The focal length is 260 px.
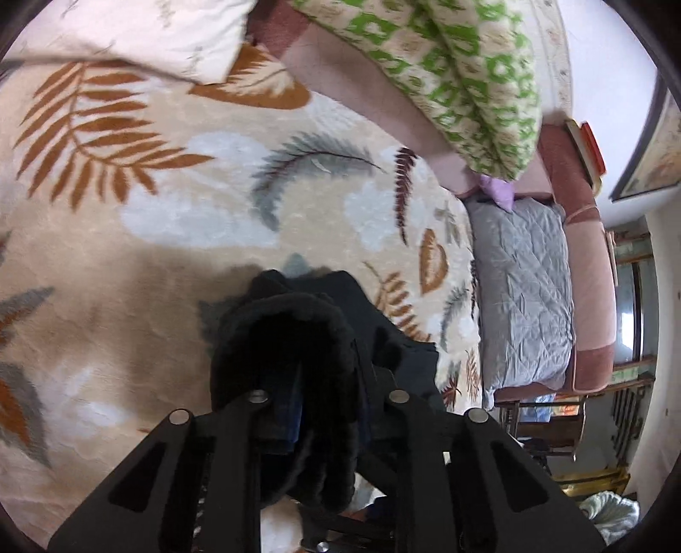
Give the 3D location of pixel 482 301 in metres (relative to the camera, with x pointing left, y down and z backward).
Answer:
(-0.452, 0.068, -0.666)

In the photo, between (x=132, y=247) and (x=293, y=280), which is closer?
(x=132, y=247)

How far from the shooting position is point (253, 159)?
8.03 inches

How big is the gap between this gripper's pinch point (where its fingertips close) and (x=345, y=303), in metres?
0.106

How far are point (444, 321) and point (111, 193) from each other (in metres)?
0.508

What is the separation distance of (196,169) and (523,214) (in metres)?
0.859

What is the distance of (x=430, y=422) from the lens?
64mm

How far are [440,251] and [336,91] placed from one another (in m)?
0.353

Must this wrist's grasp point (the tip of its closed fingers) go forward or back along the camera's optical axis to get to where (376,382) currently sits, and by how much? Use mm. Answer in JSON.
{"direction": "back", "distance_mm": 43}

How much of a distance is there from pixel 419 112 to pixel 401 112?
3.4cm

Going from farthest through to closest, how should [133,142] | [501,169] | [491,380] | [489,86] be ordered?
[491,380] > [501,169] > [489,86] > [133,142]

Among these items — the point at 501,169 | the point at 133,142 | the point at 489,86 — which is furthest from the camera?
the point at 501,169

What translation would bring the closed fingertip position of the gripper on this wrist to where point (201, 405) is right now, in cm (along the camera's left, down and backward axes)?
(8.0, 4.7, -0.9)

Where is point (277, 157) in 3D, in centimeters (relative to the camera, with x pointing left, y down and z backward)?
(4.7, -11.4, -22.4)

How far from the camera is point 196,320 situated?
5.96 inches

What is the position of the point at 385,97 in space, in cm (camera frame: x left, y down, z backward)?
(-8.9, -27.6, -32.3)

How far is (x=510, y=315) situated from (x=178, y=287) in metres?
0.774

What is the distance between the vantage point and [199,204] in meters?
0.164

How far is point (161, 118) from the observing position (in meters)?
0.140

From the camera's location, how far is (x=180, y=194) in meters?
0.153

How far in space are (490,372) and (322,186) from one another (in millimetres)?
693

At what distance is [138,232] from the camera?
0.423 feet

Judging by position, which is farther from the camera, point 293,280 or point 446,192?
point 446,192

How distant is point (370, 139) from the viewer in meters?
0.369

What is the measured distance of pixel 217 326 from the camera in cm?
16.1

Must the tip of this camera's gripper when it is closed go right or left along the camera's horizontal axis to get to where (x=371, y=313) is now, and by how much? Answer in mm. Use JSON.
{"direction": "right", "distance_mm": 45}

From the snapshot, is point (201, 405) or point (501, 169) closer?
point (201, 405)
